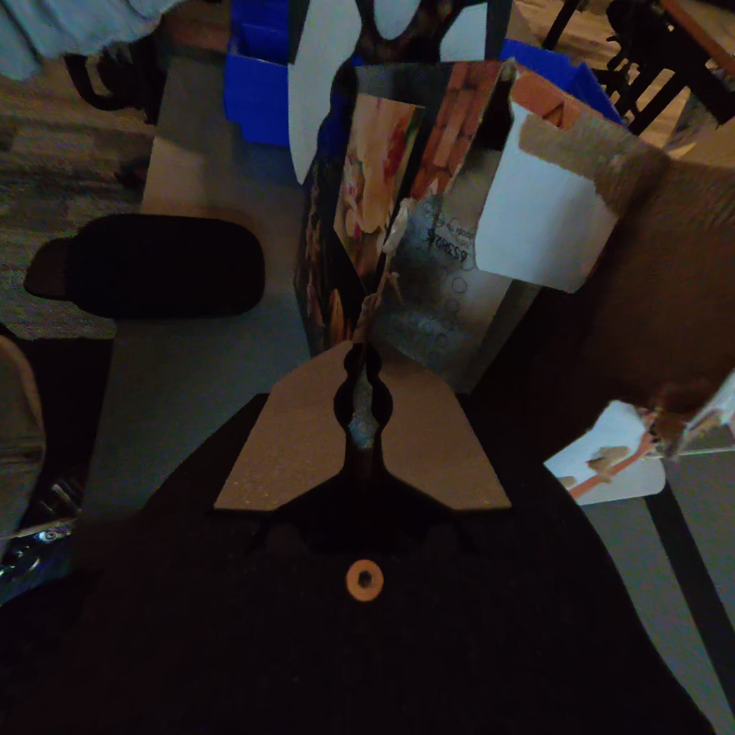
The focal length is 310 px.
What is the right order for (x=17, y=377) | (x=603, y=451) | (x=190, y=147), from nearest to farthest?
(x=603, y=451) → (x=17, y=377) → (x=190, y=147)

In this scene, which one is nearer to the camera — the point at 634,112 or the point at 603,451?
the point at 603,451

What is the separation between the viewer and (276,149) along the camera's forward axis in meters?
0.447

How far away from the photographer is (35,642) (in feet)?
0.651

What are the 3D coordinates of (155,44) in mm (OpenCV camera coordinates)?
(-451, -688, 657)

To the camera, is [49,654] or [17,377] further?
[17,377]

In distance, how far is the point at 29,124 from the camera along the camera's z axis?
1184mm

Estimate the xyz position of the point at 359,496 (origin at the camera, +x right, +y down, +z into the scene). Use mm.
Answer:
(-7, 118, 283)

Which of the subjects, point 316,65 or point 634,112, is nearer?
point 316,65

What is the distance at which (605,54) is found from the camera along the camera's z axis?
8.515 feet

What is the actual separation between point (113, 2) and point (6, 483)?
0.357m

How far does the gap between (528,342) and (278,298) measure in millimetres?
296

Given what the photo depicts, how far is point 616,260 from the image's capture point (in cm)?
9.1

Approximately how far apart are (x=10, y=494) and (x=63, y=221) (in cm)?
125.9

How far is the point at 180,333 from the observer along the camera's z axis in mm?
315

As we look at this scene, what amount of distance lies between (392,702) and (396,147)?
136 mm

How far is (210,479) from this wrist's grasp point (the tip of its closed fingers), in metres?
0.089

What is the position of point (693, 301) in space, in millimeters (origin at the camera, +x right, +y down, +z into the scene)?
(79, -16, 75)

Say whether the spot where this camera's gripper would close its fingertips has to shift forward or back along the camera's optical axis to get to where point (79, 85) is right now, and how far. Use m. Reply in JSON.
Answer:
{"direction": "forward", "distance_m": 0.587}

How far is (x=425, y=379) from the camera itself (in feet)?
0.332

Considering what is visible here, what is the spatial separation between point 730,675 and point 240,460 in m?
0.530

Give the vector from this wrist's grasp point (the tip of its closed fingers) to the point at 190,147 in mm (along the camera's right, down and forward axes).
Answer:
(-235, -284, 269)

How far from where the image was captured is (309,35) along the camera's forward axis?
0.153 metres

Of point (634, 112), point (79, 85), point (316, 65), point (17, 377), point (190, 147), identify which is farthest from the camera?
point (634, 112)

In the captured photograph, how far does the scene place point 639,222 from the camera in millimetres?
86

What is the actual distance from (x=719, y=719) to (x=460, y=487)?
47.9cm

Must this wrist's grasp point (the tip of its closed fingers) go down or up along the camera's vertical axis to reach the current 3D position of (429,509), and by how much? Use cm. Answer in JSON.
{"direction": "down", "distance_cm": 4.0}
